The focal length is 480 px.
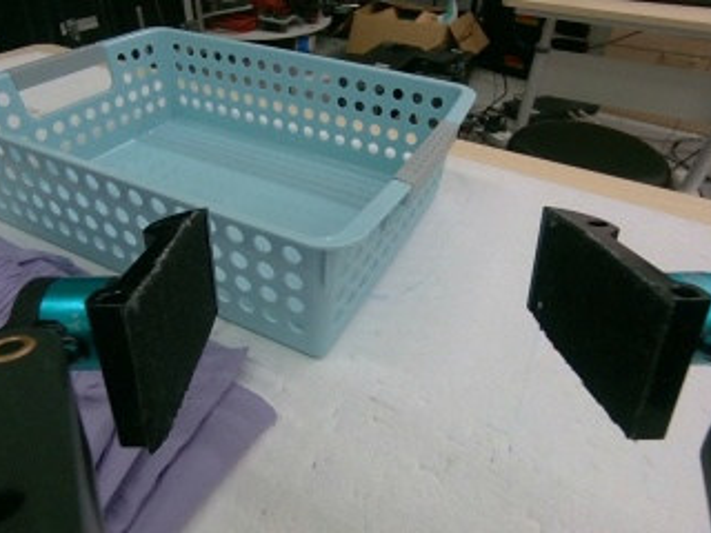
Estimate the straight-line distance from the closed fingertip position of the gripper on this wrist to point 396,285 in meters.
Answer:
0.185

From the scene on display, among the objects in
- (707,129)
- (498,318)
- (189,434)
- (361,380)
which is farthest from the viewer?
(707,129)

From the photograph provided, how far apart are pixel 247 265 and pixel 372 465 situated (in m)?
0.104

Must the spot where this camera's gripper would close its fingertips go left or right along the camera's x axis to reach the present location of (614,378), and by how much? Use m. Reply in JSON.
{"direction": "right", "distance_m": 0.042}

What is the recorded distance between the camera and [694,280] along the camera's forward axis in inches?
3.44

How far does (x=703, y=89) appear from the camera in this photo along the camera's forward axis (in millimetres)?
1501

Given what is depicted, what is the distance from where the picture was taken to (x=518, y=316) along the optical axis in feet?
0.923

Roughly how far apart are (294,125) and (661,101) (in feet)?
5.232

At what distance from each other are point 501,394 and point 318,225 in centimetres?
16.6

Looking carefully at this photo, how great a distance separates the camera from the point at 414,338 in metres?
0.264

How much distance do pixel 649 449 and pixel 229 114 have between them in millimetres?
388

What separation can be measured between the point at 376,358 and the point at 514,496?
88 millimetres

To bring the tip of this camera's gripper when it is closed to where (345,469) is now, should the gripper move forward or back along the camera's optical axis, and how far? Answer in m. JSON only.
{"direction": "forward", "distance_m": 0.092}

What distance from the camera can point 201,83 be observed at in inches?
16.57

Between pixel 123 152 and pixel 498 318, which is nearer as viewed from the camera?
pixel 498 318

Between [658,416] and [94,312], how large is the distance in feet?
0.299

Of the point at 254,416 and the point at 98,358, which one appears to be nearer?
the point at 98,358

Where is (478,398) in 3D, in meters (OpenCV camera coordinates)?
(0.060, 0.064, 0.237)

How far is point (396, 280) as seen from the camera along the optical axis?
0.986 ft

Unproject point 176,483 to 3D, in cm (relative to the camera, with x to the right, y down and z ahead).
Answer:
(-7.3, 8.9, 19.4)

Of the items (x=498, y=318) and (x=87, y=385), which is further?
(x=498, y=318)

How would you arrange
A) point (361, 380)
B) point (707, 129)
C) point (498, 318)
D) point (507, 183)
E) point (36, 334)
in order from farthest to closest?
1. point (707, 129)
2. point (507, 183)
3. point (498, 318)
4. point (361, 380)
5. point (36, 334)

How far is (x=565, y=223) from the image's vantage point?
0.332 ft

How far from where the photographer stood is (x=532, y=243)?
13.36 inches

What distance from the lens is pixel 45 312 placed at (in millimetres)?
79

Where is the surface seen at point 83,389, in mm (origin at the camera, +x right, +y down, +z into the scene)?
(-125, 57, 216)

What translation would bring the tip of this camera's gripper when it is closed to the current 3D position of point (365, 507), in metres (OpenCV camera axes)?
(0.000, 0.090, 0.080)
